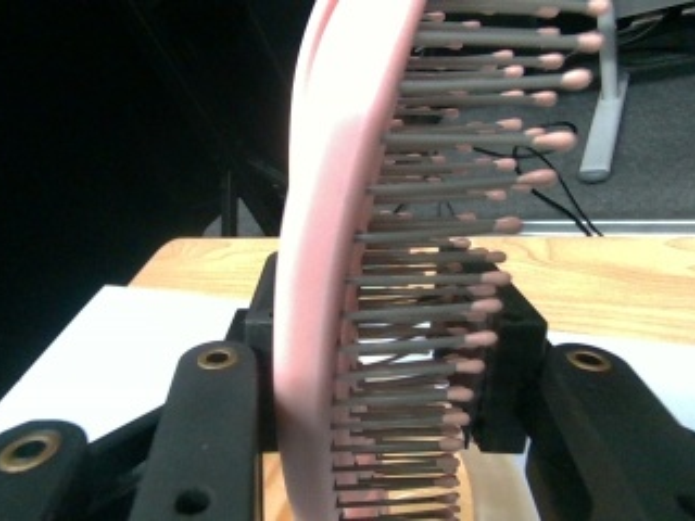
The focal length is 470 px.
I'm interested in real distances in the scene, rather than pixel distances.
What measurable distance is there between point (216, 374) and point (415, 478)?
4.1 centimetres

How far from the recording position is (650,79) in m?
1.458

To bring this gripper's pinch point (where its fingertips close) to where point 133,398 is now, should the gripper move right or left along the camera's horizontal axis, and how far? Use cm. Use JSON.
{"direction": "left", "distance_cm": 17.0}

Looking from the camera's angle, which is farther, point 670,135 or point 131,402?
point 670,135

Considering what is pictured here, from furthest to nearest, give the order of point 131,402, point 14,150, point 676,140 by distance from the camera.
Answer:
point 676,140 → point 14,150 → point 131,402

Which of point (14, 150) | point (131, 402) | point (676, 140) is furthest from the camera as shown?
point (676, 140)

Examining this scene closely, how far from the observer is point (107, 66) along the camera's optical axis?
1152 mm

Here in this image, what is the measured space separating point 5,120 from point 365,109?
3.952ft

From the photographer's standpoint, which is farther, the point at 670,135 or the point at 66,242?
the point at 670,135

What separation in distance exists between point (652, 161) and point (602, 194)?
0.154m

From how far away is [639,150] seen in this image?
4.112 ft

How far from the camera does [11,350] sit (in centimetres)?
99.8

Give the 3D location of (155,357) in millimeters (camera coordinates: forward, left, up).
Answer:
(386, 160, -80)

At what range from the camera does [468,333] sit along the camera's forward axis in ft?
0.247

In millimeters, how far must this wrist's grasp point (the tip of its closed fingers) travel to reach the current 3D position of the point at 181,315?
342

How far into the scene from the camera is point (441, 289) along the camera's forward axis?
7.6 centimetres

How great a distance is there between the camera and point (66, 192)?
1087 mm

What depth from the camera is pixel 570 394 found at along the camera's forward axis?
6.7cm

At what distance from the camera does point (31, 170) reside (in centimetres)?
102.0

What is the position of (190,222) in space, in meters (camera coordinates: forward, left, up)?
(1.415, 0.479, 0.116)

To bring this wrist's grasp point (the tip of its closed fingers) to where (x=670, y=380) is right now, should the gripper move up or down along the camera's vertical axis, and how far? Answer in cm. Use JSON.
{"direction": "down", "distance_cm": 5.0}

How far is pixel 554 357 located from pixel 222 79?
1426mm

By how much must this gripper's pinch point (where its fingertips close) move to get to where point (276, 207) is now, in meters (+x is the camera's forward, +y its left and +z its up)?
(1.421, 0.235, 0.180)

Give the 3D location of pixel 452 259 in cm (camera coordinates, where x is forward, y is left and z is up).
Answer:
(7.7, -1.7, 0.0)

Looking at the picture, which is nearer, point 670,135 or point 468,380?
point 468,380

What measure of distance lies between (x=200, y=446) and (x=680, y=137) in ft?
4.915

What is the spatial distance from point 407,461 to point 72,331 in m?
0.486
